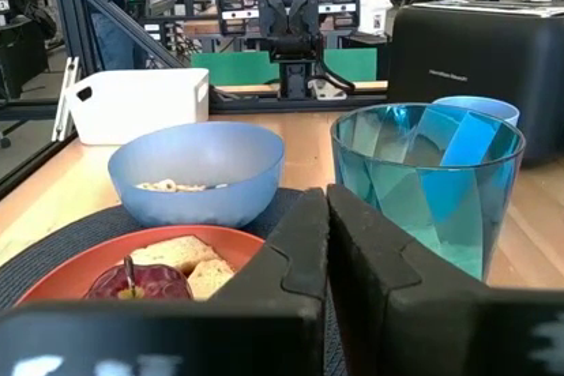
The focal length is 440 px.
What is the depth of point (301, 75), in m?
0.752
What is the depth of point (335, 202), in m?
0.094
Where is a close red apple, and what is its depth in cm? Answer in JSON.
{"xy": [132, 281], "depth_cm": 22.3}
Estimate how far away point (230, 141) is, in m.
0.505
